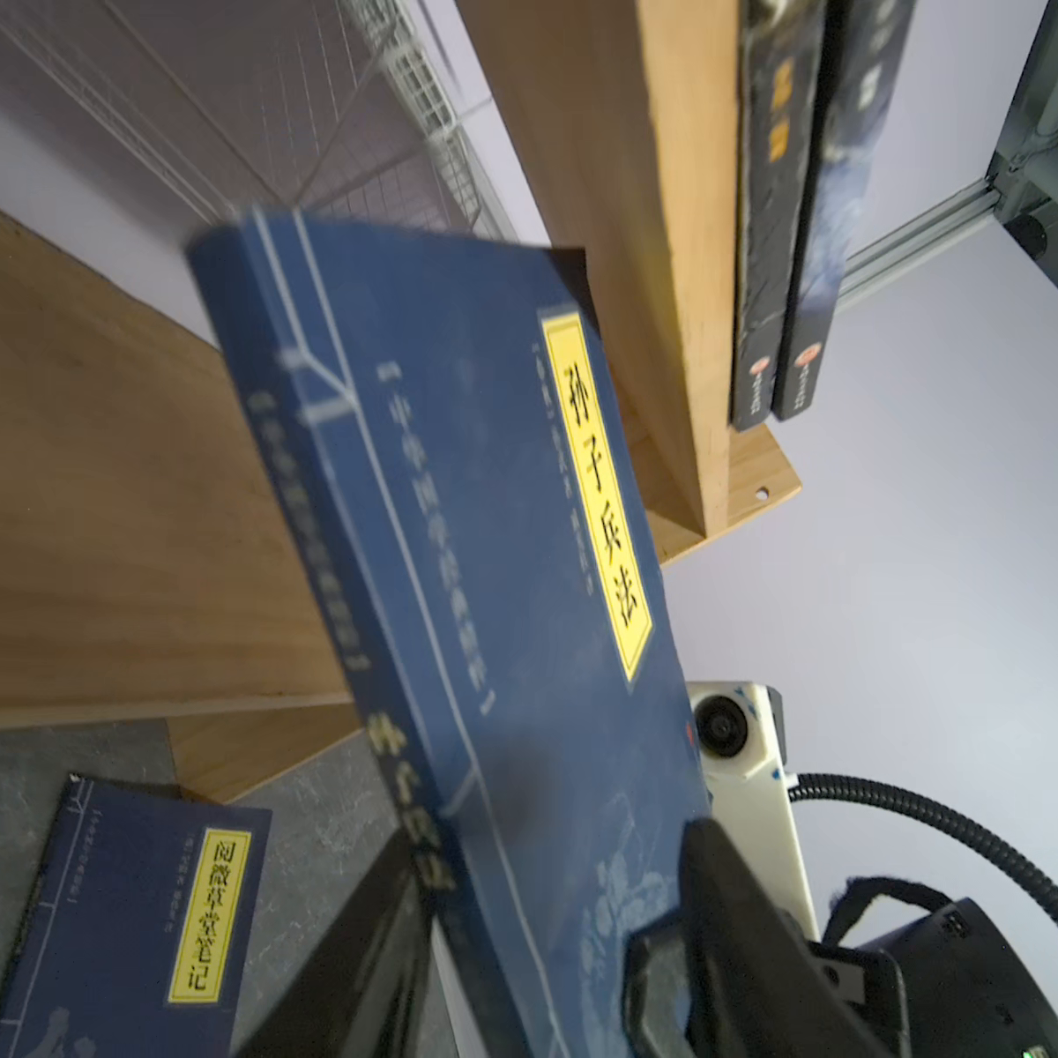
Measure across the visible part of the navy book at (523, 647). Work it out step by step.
Real span ≈ 14.0 cm
Opposite edges: (373, 226), (627, 935)
Span in pixels = √((627 − 373)² + (935 − 226)²) = 753 px
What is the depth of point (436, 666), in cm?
7.9
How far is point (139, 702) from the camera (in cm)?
20.0
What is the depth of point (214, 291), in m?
0.063
